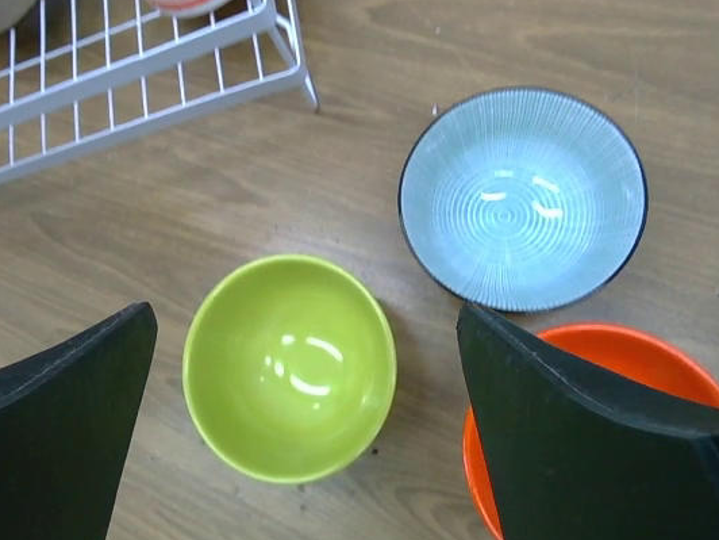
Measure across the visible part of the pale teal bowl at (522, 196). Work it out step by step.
True span ≈ 11.1 cm
Edge pixels: (407, 161), (639, 238)
Span in pixels = √((639 − 407)² + (238 − 161)²) = 244 px
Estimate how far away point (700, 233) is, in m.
0.28
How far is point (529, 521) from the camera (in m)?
0.10
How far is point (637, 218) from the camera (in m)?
0.23
